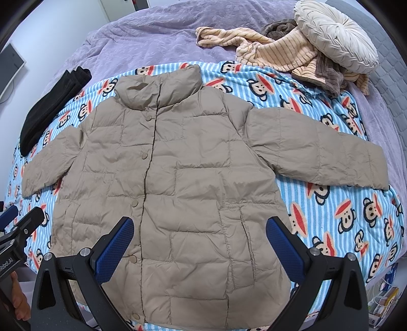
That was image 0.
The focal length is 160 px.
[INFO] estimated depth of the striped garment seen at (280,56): 361 mm
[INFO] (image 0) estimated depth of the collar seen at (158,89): 337 mm
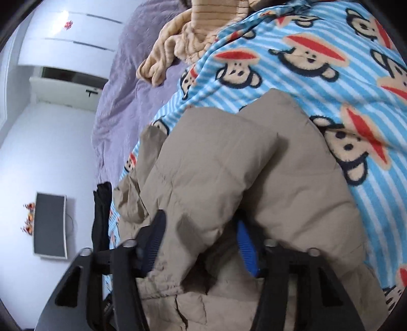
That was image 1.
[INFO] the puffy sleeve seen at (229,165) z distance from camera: 105 mm
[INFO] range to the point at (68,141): 1677 mm
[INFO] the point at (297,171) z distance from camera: 92 mm
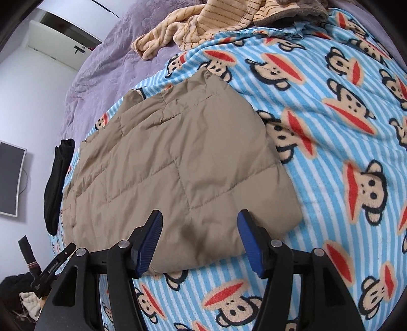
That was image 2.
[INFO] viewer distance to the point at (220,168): 138 mm
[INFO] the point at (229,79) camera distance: 217 mm
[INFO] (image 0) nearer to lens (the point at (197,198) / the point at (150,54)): the point at (197,198)
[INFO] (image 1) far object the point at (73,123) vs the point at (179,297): the point at (73,123)
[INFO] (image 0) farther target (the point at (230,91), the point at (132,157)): the point at (230,91)
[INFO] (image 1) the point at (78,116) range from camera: 1954 mm
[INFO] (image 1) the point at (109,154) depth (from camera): 714 mm
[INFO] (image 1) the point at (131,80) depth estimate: 525 mm
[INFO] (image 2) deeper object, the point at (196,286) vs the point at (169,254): the point at (196,286)
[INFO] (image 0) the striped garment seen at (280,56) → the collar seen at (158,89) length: 417 mm
